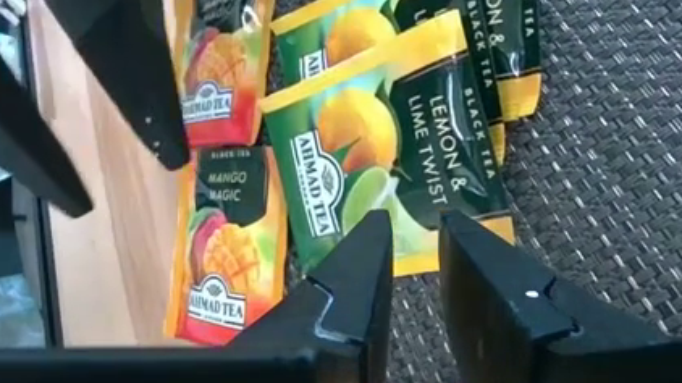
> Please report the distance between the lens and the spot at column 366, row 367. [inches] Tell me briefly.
Looks like 2.6 in.
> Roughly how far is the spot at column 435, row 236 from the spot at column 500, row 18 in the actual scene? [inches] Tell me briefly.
Around 2.4 in.
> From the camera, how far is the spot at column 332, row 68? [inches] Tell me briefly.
Its depth is about 6.2 in.
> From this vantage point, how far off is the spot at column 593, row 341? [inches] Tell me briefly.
It's roughly 2.3 in from the lens.
